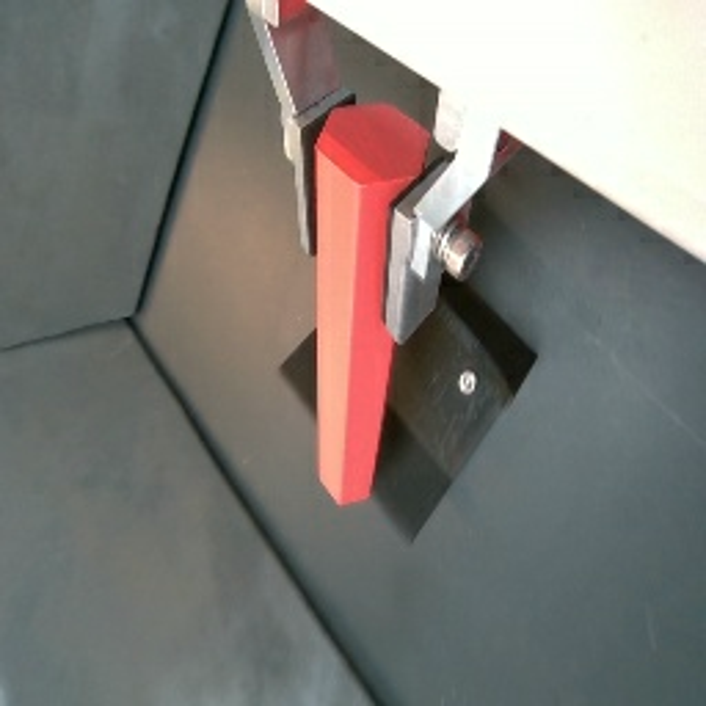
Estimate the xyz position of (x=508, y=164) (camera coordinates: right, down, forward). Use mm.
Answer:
(91, -79, 238)

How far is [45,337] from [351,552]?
339 mm

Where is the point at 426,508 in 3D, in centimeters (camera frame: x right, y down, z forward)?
(4.9, 7.1, 26.2)

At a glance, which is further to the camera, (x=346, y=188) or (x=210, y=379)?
(x=210, y=379)

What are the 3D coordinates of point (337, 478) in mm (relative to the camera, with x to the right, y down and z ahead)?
(-4, 45, 207)

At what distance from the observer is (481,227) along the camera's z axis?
0.817 feet

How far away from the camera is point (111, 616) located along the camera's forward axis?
339 mm

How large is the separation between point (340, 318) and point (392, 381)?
14.8 cm

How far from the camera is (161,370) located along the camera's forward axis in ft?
1.36

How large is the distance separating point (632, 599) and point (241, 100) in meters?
0.35

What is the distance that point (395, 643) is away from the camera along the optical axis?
0.32 m

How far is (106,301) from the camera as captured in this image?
0.41 meters

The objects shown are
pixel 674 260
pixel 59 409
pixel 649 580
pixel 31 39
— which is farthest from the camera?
pixel 59 409

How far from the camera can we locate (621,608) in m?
0.23

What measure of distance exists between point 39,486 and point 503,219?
1.329 ft

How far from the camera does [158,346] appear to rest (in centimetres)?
41.3

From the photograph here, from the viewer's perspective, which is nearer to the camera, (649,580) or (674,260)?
(674,260)

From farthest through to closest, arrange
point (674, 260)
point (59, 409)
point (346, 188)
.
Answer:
point (59, 409)
point (674, 260)
point (346, 188)

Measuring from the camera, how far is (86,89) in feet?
1.07

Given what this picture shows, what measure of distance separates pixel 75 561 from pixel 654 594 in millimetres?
409

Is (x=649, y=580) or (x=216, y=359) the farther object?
(x=216, y=359)

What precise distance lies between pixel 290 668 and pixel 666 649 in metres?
0.24

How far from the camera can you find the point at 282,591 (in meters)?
0.34
